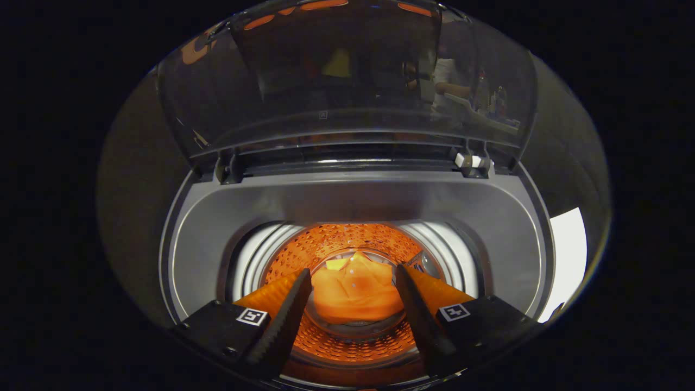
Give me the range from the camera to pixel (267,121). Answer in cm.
13.4
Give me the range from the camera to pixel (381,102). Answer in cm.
12.6
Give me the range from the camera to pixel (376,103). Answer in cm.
12.7
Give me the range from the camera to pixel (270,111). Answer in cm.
12.8
